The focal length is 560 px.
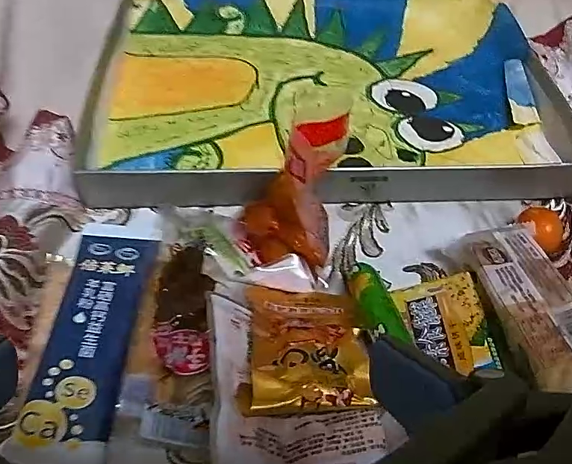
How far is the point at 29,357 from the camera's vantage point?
9.29 inches

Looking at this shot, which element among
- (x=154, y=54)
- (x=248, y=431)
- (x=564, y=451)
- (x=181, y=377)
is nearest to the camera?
(x=564, y=451)

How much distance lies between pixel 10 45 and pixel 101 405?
0.338 m

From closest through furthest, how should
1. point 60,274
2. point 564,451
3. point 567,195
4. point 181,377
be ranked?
point 564,451
point 181,377
point 60,274
point 567,195

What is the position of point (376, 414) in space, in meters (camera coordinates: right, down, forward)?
(0.041, 0.078, 0.228)

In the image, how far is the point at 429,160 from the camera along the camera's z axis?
38.4 cm

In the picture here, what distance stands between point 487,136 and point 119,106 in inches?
11.31

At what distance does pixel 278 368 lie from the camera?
0.233 meters

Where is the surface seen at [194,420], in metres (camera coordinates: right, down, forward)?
(-0.036, 0.079, 0.220)

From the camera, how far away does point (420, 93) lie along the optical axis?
433mm

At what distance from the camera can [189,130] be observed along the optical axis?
0.397 meters

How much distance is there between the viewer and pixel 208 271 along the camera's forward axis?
0.973 ft

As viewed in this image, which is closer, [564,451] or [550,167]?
[564,451]

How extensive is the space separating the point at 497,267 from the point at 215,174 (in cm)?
17.4

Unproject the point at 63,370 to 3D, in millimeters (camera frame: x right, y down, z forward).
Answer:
(-93, 60, 218)

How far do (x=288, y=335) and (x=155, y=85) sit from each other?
263mm

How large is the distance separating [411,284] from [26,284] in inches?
8.44

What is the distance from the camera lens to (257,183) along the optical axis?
0.337 meters

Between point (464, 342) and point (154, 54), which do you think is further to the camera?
point (154, 54)

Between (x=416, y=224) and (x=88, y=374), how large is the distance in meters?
0.222

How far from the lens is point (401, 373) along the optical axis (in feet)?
0.400

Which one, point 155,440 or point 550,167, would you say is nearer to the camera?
point 155,440

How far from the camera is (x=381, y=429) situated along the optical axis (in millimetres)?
221
